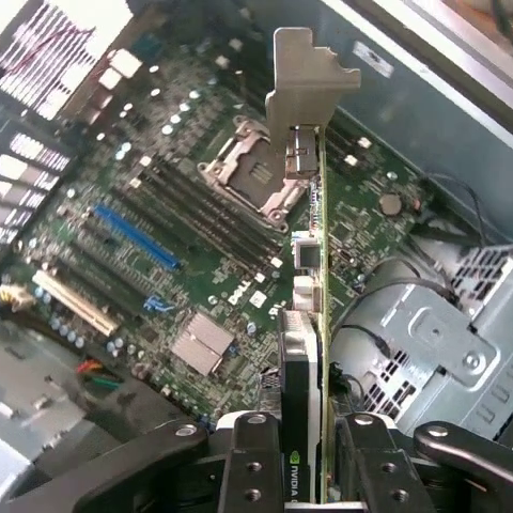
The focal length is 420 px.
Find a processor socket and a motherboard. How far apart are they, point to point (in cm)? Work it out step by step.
Processor socket: pixel (242, 173), depth ≈ 39.1 cm
Motherboard: pixel (156, 262), depth ≈ 39.1 cm
Difference across the image ≈ 11.5 cm
Depth difference = 39.1 - 39.1 = 0.0 cm
Straight-line distance = sqrt(difference across the image^2 + depth difference^2) = sqrt(11.5^2 + 0.0^2) = 11.5 cm
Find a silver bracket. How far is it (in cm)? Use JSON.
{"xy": [310, 80], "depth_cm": 12.4}
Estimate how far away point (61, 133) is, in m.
0.367
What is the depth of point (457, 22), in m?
0.423
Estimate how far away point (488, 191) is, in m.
0.338
